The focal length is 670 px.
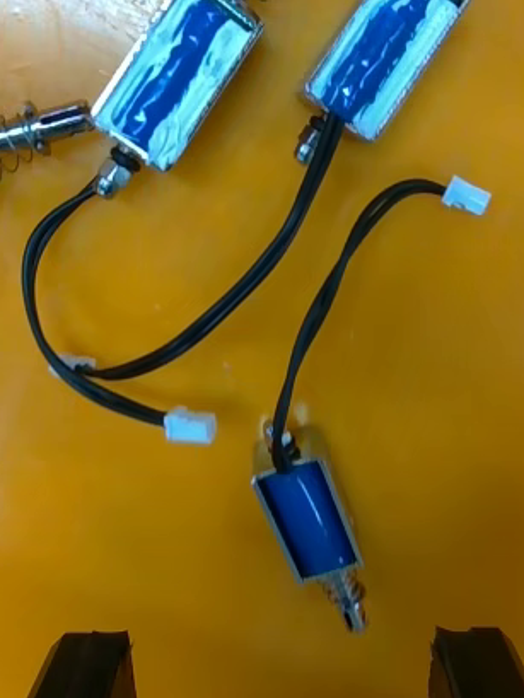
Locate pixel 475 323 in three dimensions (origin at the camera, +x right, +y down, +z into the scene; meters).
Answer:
(0.046, -0.005, 0.142)

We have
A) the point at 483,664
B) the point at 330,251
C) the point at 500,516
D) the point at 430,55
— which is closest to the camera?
the point at 483,664

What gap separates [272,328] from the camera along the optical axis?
140 millimetres

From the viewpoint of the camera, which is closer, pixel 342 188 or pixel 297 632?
pixel 342 188

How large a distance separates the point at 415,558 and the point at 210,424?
0.071 metres

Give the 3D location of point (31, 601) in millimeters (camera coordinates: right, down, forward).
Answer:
(-54, 60, 161)

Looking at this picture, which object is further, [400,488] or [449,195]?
[400,488]

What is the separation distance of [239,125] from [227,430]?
6.4 centimetres

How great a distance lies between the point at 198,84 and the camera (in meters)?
0.111

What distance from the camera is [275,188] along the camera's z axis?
0.131 m

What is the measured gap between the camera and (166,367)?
14.2cm

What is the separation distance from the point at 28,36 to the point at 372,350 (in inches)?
3.52

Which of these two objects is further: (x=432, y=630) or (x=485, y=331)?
(x=432, y=630)

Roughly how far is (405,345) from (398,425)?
0.062 feet

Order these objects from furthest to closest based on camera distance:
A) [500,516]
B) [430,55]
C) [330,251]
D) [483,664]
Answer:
[500,516] > [330,251] > [430,55] > [483,664]

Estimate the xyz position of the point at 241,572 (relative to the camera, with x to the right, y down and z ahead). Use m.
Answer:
(-0.005, 0.053, 0.161)

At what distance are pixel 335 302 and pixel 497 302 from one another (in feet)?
0.115

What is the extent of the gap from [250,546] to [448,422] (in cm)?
5.4

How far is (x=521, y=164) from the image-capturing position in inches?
5.15

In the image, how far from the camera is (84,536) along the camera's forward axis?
15.6 cm

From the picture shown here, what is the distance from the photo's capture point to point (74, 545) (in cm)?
15.6

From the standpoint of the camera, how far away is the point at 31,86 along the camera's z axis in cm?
12.2

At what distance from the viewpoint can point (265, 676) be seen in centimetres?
17.3
